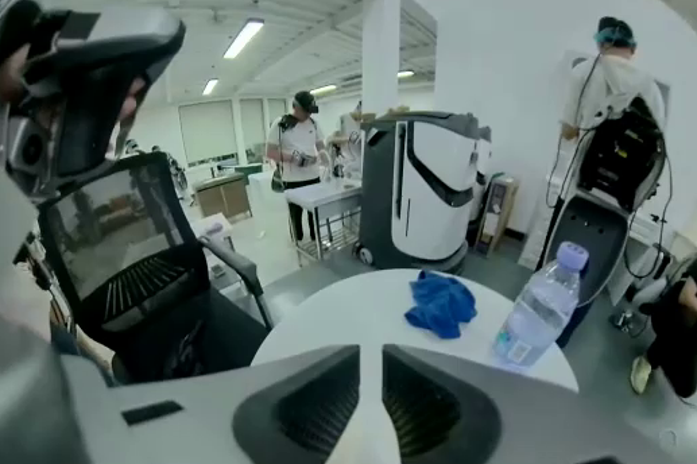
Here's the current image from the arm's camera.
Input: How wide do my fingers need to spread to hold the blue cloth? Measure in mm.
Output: 113 millimetres
